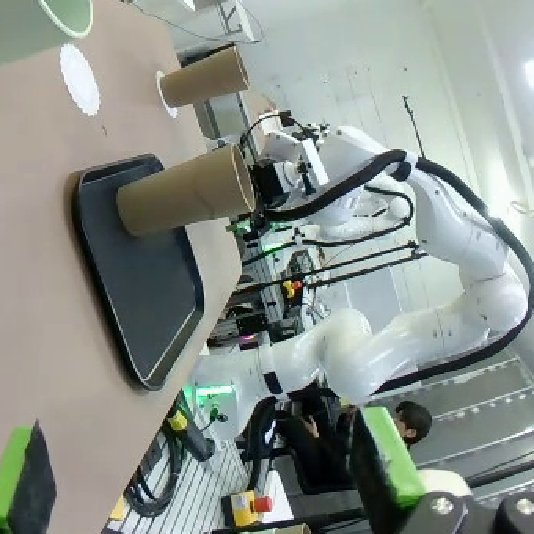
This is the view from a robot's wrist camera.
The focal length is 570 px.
Is the part of the tray at (146, 277) lost if only the left half of the frame is kept?
Answer:
no
If the tray at (146, 277) were dragged vertically to the bottom of the photo, would the bottom-left quarter contain it?
Answer:
yes
